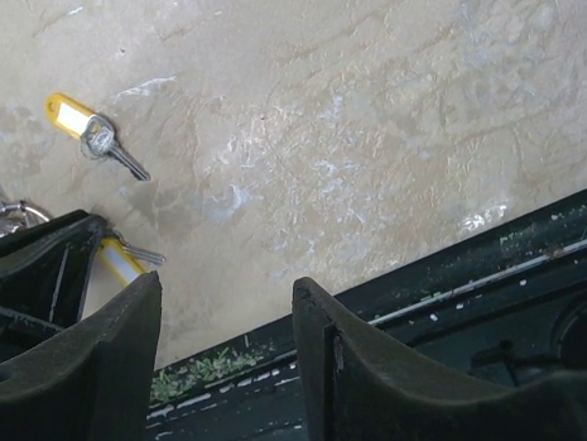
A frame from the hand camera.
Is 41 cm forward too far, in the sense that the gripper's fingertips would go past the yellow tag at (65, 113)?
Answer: Yes.
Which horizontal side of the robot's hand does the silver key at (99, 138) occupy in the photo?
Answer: Left.
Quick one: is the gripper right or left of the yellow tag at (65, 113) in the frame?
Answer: Right.
